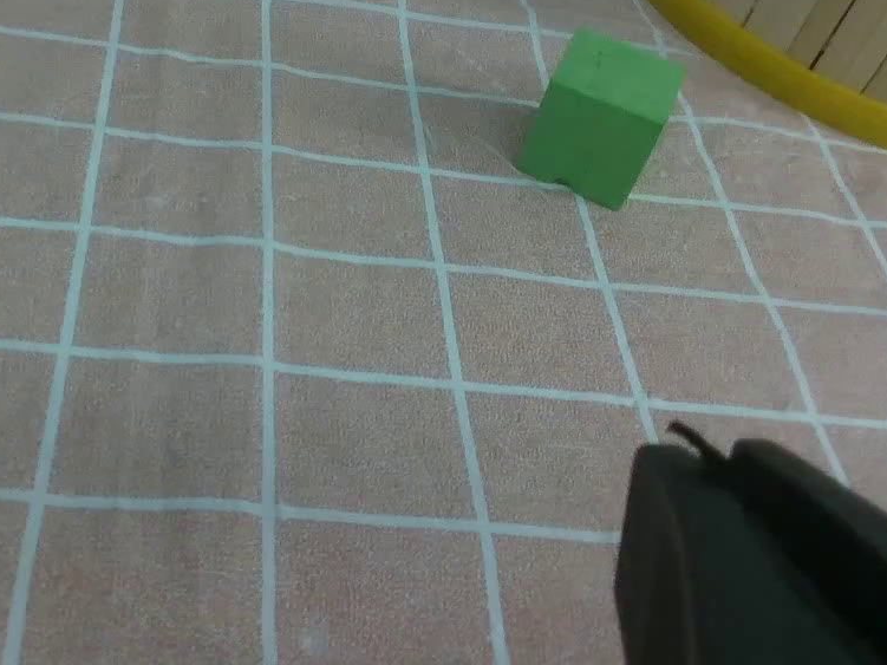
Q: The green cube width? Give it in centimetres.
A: 3.5
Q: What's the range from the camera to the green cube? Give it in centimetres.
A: 30.7
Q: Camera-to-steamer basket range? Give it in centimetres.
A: 36.2
